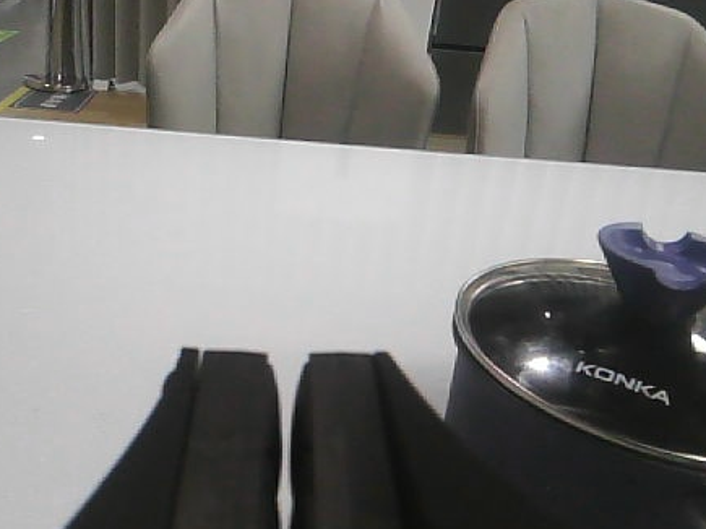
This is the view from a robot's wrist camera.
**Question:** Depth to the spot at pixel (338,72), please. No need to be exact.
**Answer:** ~1356 millimetres

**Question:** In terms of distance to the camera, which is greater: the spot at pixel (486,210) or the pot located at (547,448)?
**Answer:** the spot at pixel (486,210)

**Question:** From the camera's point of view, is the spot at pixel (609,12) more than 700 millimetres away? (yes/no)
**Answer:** yes

